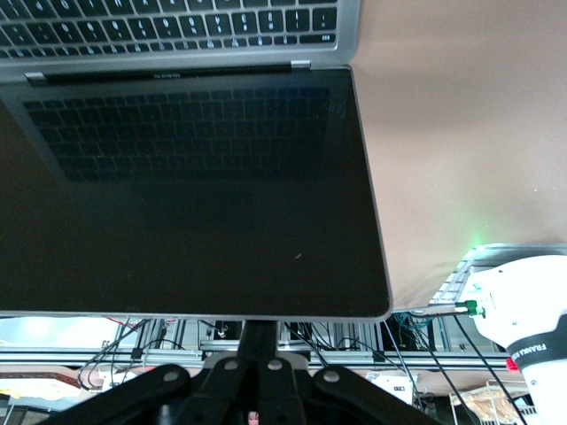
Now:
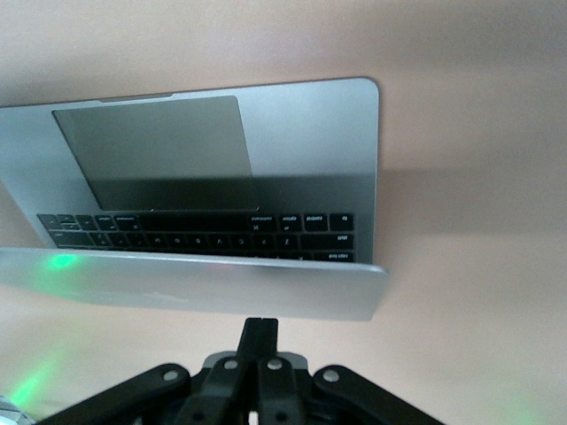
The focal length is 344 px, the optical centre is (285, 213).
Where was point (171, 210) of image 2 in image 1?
out of view
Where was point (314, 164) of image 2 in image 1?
out of view
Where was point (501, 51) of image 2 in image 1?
out of view
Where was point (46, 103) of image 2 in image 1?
out of view
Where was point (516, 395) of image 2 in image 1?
[484, 160]
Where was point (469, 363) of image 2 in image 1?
[447, 123]
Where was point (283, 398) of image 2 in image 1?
on the gripper
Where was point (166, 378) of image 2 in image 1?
on the gripper
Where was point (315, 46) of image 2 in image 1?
out of view
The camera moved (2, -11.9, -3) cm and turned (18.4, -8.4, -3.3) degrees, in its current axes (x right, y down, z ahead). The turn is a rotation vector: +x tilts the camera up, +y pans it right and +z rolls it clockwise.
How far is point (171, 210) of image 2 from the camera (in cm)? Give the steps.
Match in image 1: out of view, so can't triangulate
Depth by eye ~ 26.6 cm
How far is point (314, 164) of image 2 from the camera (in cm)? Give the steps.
Match in image 1: out of view, so can't triangulate
Depth by eye ~ 22.3 cm
